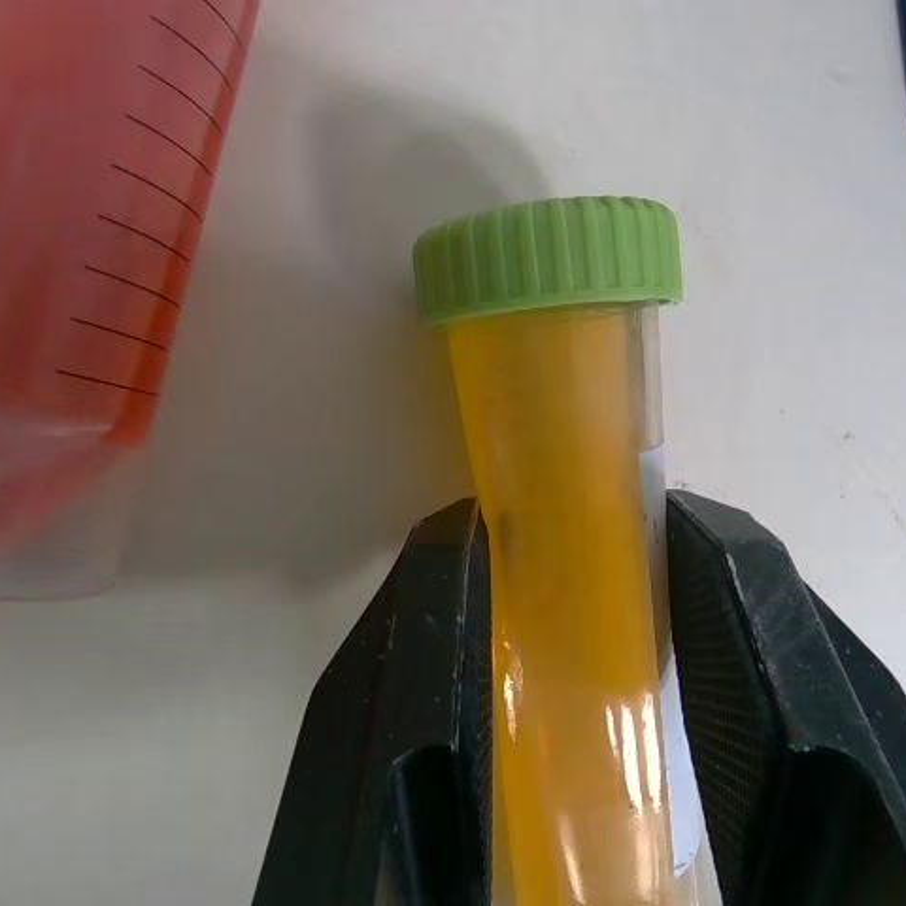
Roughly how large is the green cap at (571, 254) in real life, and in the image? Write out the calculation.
Real size ≈ 3.2 cm
Opposite edges: (416, 269), (678, 245)
Size in pixels = √((678 - 416)² + (269 - 245)²) = 263 px
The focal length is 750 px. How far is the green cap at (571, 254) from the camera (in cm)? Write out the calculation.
Distance from the camera = focal length · real size / size in pixels = 750 · 3.2 / 263 = 9.1 cm
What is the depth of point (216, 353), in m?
0.10
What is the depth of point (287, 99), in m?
0.10
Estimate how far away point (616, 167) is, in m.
0.11
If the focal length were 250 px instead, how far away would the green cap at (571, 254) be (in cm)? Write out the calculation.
Distance from the camera = focal length · real size / size in pixels = 250 · 3.2 / 263 = 3.0 cm
